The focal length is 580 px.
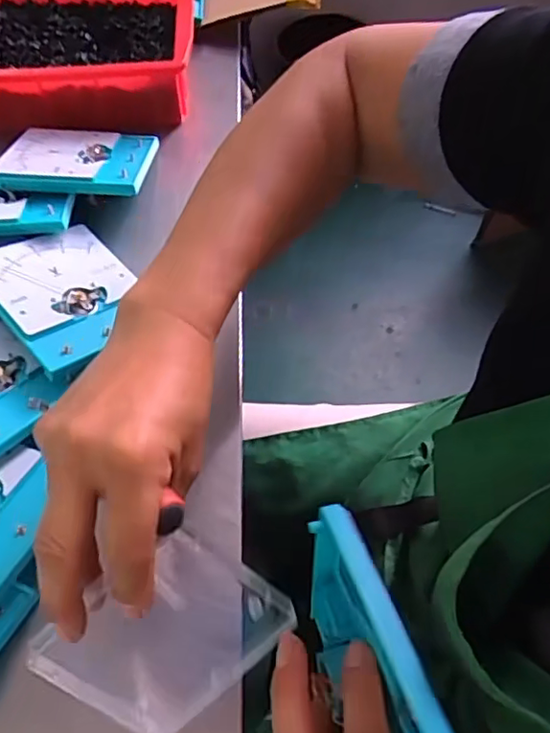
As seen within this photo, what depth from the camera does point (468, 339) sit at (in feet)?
4.194

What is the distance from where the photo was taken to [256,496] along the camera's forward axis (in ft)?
1.881

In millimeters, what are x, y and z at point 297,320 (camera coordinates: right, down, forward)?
(47, -103, 1298)

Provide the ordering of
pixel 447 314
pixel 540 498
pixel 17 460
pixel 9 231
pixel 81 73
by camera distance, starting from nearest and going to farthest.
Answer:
pixel 540 498 → pixel 17 460 → pixel 9 231 → pixel 81 73 → pixel 447 314

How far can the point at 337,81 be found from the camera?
309 millimetres

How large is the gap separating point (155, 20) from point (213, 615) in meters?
0.498

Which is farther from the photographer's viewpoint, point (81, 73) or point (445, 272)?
point (445, 272)

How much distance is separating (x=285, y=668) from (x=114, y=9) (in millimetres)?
549

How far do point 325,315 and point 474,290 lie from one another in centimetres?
34.6

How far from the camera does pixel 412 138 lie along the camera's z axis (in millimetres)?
297

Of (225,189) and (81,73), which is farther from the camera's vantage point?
(81,73)

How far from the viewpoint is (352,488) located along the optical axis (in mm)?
544

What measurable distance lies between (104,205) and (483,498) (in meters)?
0.357

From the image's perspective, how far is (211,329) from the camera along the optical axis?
0.925 feet

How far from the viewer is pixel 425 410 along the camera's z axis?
555mm

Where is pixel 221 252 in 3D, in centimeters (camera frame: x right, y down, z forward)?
(-2.8, -5.9, 29.5)

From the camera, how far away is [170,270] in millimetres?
286

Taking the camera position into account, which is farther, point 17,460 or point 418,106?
point 17,460

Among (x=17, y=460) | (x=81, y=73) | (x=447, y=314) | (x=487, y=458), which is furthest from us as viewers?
(x=447, y=314)

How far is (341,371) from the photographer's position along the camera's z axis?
49.73 inches

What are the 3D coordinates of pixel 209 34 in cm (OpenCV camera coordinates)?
(-6.6, -32.6, 56.1)

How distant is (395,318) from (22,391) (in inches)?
42.62

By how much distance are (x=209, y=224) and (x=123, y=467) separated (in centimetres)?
14.1
